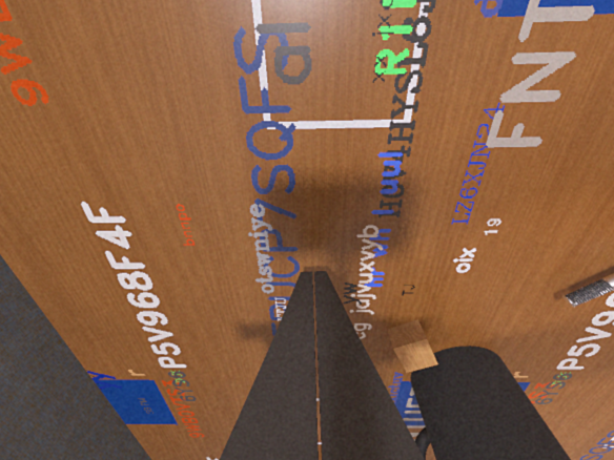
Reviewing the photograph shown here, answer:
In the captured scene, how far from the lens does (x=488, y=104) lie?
0.111 meters

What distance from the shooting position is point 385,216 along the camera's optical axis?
0.140 meters

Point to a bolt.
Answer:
[612, 281]

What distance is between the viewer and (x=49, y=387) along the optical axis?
1.279 feet

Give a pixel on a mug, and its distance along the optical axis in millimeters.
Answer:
[483, 419], 154 millimeters

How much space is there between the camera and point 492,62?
10.3cm

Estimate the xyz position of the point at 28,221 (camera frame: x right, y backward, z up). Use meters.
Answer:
(-0.162, -0.148, 0.006)

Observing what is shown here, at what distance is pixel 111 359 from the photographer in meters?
0.213

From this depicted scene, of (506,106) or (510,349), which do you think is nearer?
(506,106)

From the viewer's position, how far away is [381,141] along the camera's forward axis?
12.0cm

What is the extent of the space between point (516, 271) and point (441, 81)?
127mm

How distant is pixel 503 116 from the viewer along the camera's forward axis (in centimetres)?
11.3

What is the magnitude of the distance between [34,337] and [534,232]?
0.587m

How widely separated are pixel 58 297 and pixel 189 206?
0.130 meters

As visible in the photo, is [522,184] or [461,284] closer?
[522,184]

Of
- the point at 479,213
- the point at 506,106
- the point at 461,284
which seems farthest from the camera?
the point at 461,284

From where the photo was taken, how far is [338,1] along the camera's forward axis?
9.5 centimetres

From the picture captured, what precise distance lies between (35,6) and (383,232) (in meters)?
0.183

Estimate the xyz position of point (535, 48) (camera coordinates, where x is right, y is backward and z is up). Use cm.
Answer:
(9.4, -10.0, 7.5)

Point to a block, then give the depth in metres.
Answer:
(411,347), 0.171 metres
